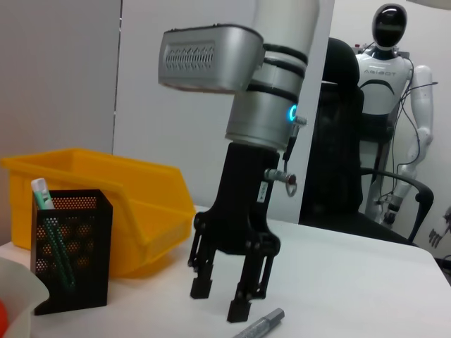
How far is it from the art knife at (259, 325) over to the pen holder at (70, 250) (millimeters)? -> That's roughly 201 mm.
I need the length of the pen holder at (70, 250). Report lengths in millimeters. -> About 128 mm, I think.
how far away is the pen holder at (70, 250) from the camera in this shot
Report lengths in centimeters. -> The pen holder at (70, 250) sits about 42.7 cm away.
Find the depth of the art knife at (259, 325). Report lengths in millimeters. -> Roughly 430 mm from the viewpoint.
